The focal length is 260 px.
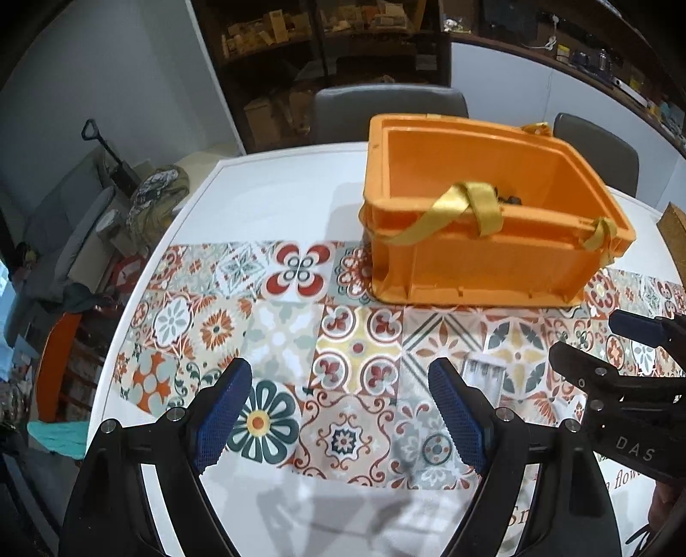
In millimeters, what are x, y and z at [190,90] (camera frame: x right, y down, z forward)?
(-815, -1097, 950)

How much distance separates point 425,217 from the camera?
17.6cm

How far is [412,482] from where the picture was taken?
19.5cm

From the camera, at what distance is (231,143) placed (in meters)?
1.245

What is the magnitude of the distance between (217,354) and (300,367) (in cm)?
11.1

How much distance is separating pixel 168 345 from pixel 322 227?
0.286m

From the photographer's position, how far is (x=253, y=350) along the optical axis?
29.3cm

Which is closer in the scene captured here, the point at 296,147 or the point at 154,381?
the point at 154,381

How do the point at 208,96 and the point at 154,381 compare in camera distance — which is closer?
the point at 154,381

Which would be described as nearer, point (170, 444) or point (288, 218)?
point (170, 444)

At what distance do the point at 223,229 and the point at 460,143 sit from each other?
397mm

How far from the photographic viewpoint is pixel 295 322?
1.003 ft

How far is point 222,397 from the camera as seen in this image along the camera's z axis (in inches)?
3.31

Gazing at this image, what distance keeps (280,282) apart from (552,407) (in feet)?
1.208

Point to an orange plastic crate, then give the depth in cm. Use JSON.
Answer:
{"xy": [484, 261], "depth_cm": 22.4}

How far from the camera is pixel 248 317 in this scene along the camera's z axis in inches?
12.52

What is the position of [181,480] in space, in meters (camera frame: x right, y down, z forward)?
(-0.042, 0.050, 0.046)

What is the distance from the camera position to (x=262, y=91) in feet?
3.011

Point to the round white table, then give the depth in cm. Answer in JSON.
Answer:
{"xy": [266, 193], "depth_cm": 45.8}

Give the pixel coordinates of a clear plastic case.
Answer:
(482, 372)
